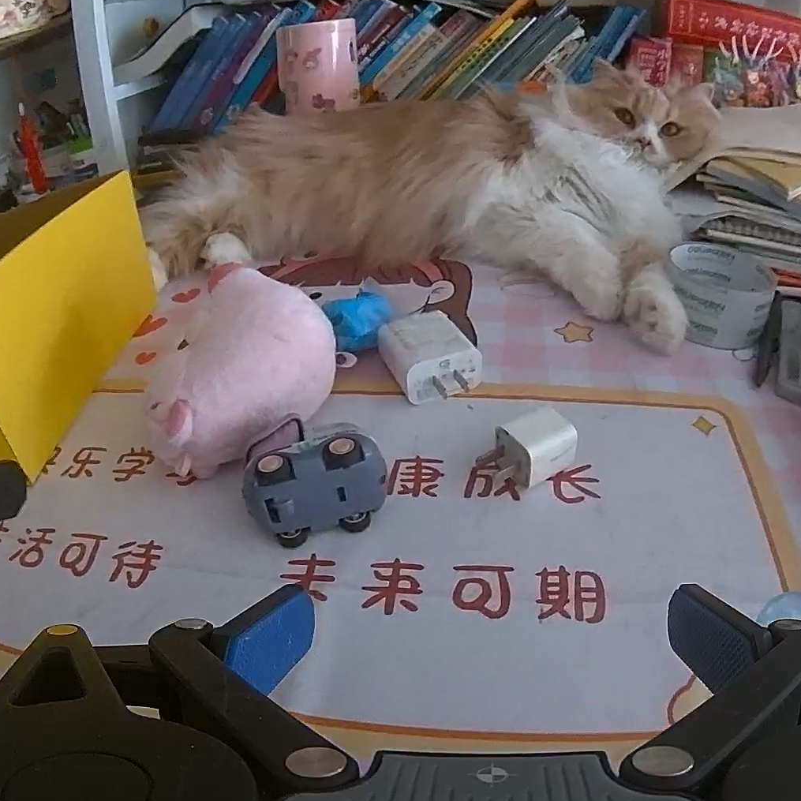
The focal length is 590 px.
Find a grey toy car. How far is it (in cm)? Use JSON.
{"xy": [317, 486], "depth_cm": 23.2}
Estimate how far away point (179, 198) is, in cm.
42.8
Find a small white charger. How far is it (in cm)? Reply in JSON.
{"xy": [537, 450], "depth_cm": 25.7}
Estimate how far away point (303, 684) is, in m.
0.197
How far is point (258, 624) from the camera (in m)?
0.101
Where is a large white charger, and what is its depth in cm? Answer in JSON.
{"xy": [430, 361], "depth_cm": 30.2}
